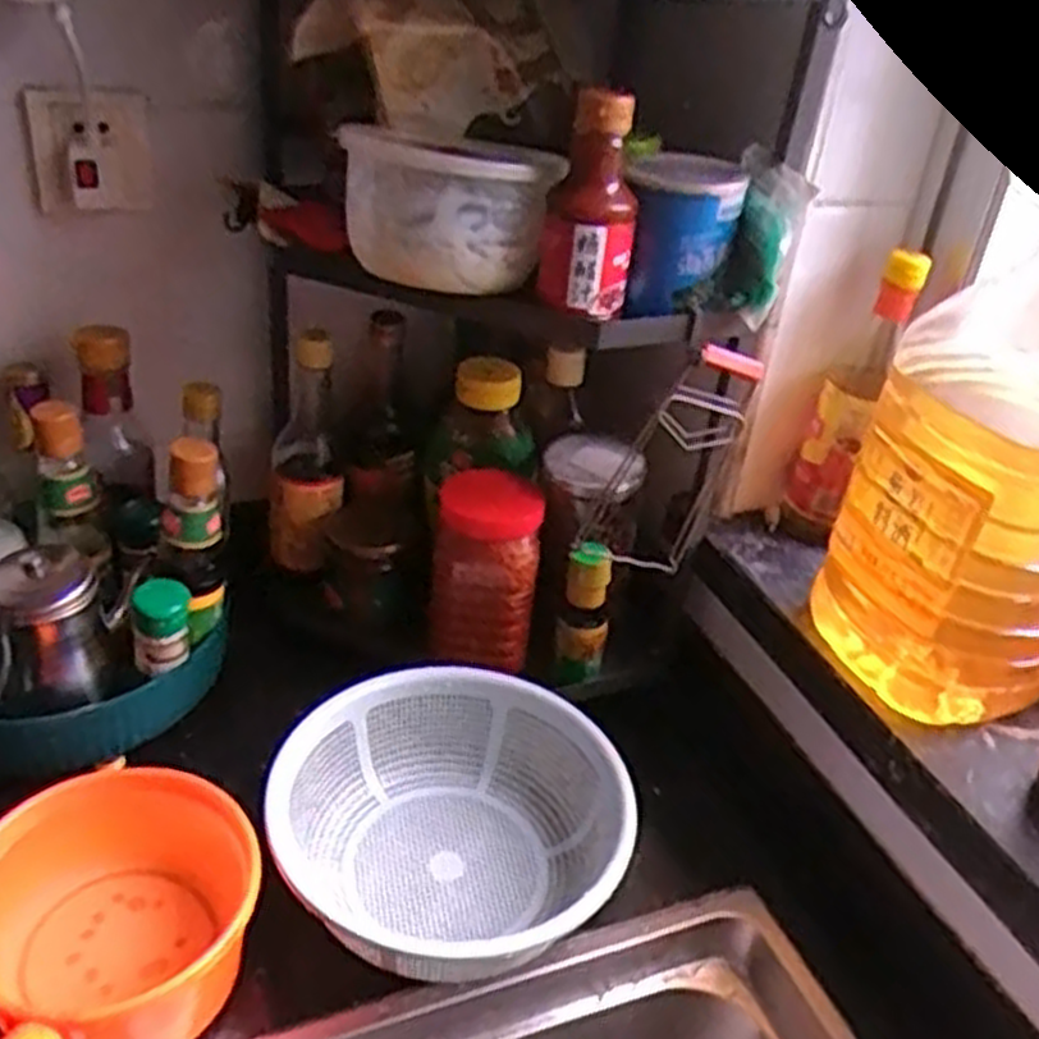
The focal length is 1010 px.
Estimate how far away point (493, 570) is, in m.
0.792
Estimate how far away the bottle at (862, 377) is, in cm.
79.0
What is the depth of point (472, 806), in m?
0.662
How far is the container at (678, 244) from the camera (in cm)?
68.4
